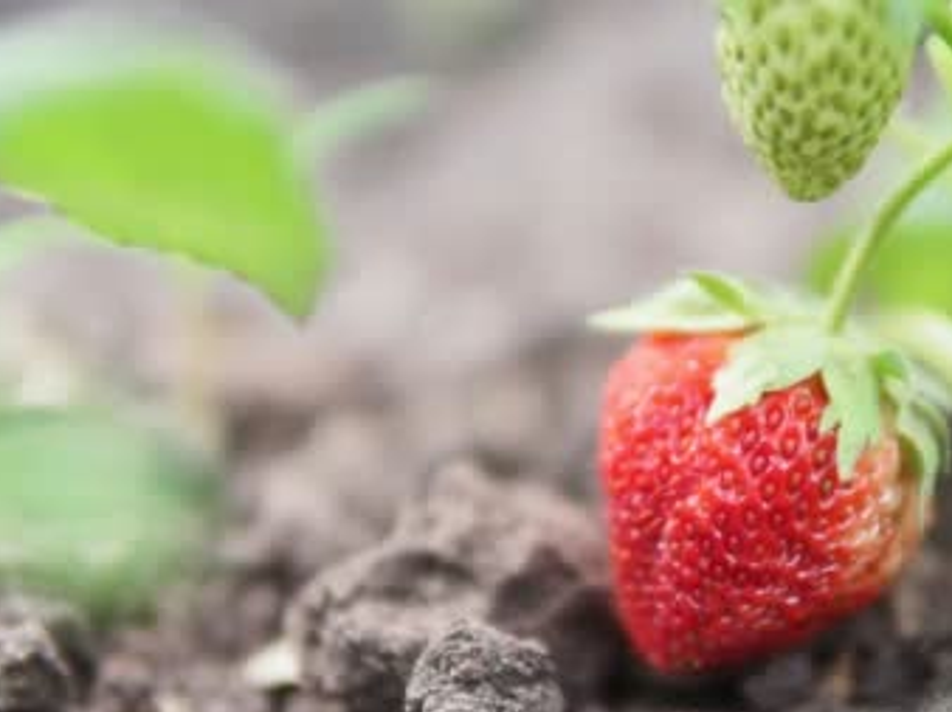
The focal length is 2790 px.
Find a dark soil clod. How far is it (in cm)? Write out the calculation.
Pixel: (449, 586)
Opposite edges: (305, 651), (592, 524)
Span in the image = sqrt((592 - 305)^2 + (651 - 524)^2) = 314 px
Real span ≈ 3.5 cm
Depth = focal length * real span / span in the image = 2790 * 3.5 / 314 = 31.1 cm
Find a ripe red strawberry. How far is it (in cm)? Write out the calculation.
Pixel: (742, 510)
Opposite edges: (606, 395), (857, 609)
Span in the image = sqrt((857 - 606)^2 + (609 - 395)^2) = 330 px
Real span ≈ 3.5 cm
Depth = focal length * real span / span in the image = 2790 * 3.5 / 330 = 29.6 cm
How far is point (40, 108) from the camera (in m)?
0.220
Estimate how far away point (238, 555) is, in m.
0.346
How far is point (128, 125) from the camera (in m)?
0.222
